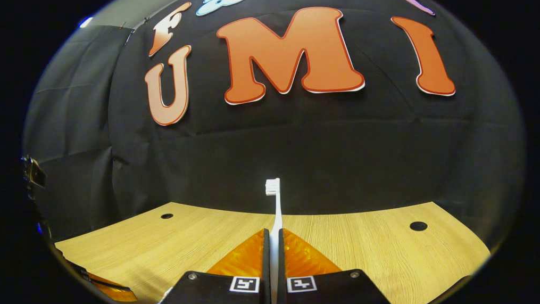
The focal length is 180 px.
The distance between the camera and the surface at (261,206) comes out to 50.2 cm.
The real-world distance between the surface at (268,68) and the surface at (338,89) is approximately 17.4 cm.
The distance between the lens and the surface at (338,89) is 33.6 cm.
